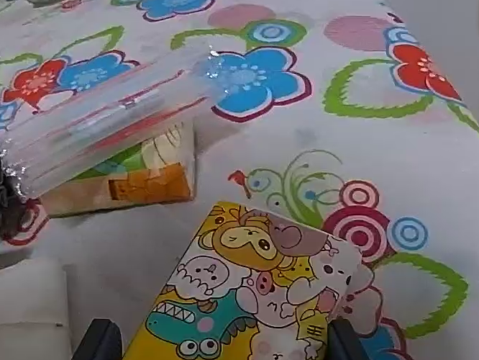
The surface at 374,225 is 0.0 centimeters above the table.
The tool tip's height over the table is 1.8 centimeters.
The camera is 13.7 centimeters above the table.
